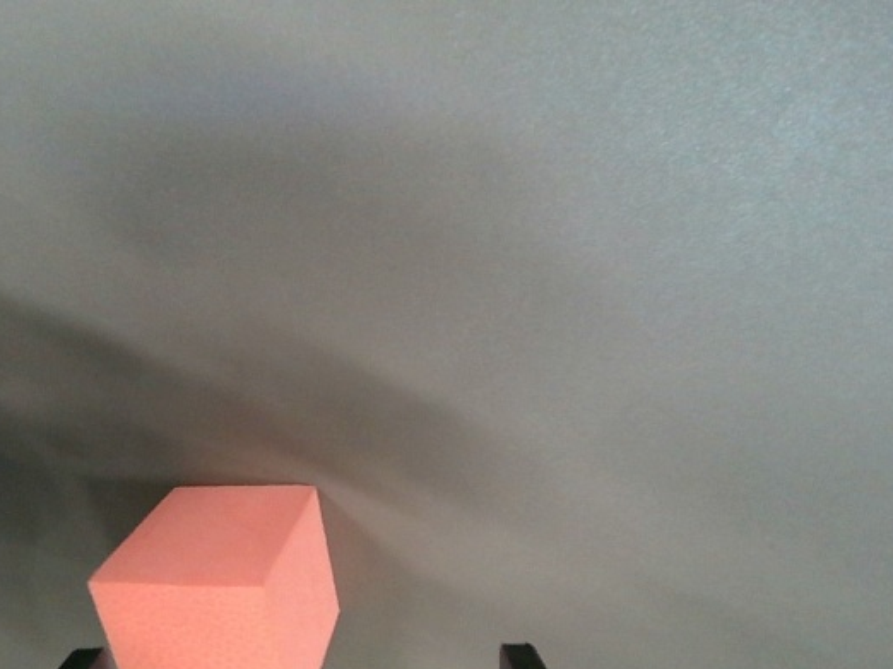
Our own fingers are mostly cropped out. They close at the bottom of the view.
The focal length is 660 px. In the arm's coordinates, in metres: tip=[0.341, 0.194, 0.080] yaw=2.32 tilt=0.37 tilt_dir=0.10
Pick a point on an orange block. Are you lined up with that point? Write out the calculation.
Orange block: pixel (216, 597)
Where the gripper would land: (372, 488)
Error right in the picture: about -0.034 m
Error up in the picture: about -0.006 m
Picture right, in the arm's axes = (cos(yaw), sin(yaw)) = (cos(2.32), sin(2.32)) = (-0.681, 0.732)
Picture up, in the arm's axes = (-sin(yaw), cos(yaw)) = (-0.732, -0.681)
Move = error right * picture right + error up * picture up = -0.034 * (-0.681, 0.732) + (-0.006) * (-0.732, -0.681) = (0.028, -0.021) m
New position = tip + move = (0.341, 0.194) + (0.028, -0.021) = (0.369, 0.173) m
Distance to move = sqrt(0.028^2 + (-0.021)^2) = 0.035 m
Lined up (within 0.02 m)? 0.035 >= 0.02, so no
